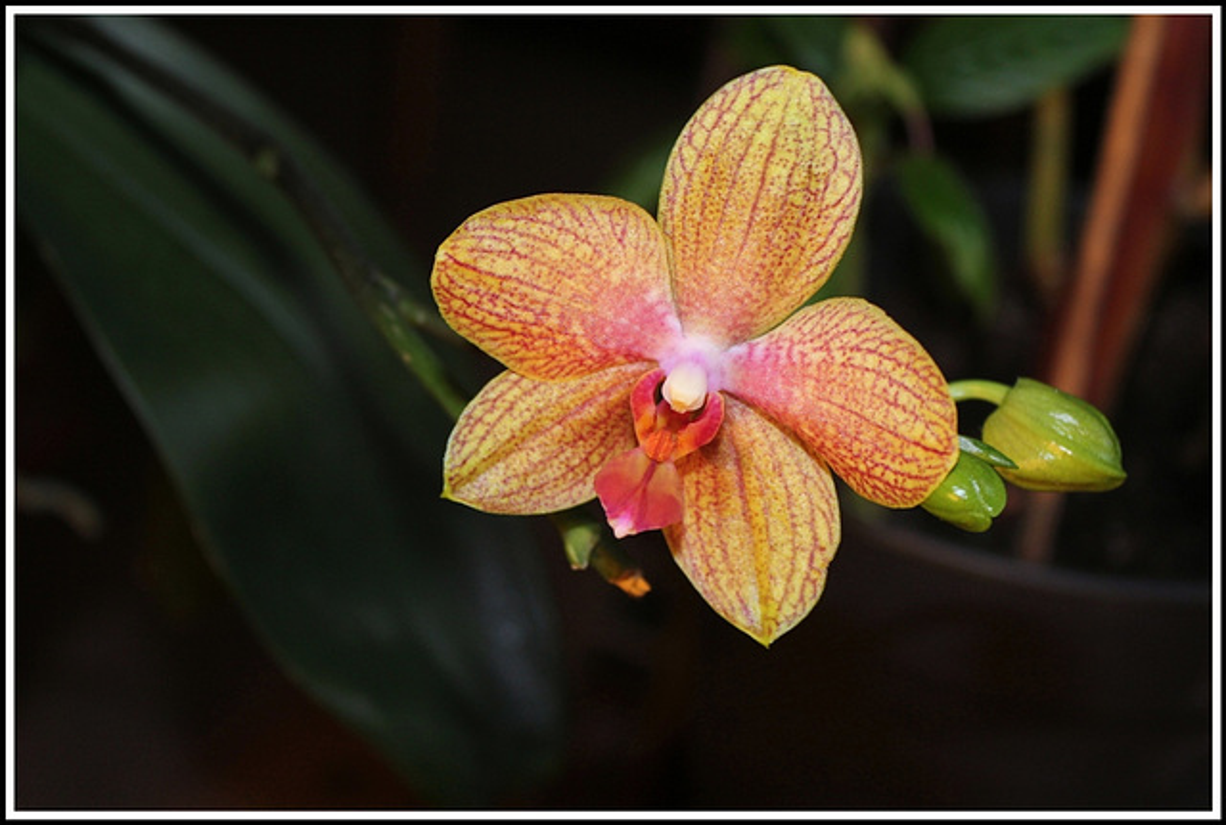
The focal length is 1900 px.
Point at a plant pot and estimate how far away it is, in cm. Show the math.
Location: (960, 690)
Edges: (696, 705), (1209, 678)
Span in pixels = √((1209 − 696)² + (705 − 678)²) = 514 px
Physical span ≈ 8.8 cm
Distance = focal length × physical span / span in pixels = 1900 × 8.8 / 514 = 32.5 cm
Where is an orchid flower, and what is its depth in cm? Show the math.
Location: (696, 355)
Edges: (587, 200), (834, 550)
Span in pixels = √((834 − 587)² + (550 − 200)²) = 428 px
Physical span ≈ 5.1 cm
Distance = focal length × physical span / span in pixels = 1900 × 5.1 / 428 = 22.6 cm
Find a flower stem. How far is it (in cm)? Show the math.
Location: (355, 272)
Edges: (73, 20), (648, 588)
Span in pixels = √((648 − 73)² + (588 − 20)²) = 808 px
Physical span ≈ 9.9 cm
Distance = focal length × physical span / span in pixels = 1900 × 9.9 / 808 = 23.3 cm
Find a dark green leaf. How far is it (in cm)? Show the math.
Location: (288, 422)
Edges: (46, 37), (518, 783)
Span in pixels = √((518 − 46)² + (783 − 37)²) = 883 px
Physical span ≈ 13.6 cm
Distance = focal length × physical span / span in pixels = 1900 × 13.6 / 883 = 29.3 cm
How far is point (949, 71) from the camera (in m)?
0.341
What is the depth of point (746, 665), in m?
0.355
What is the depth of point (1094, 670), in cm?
31.8
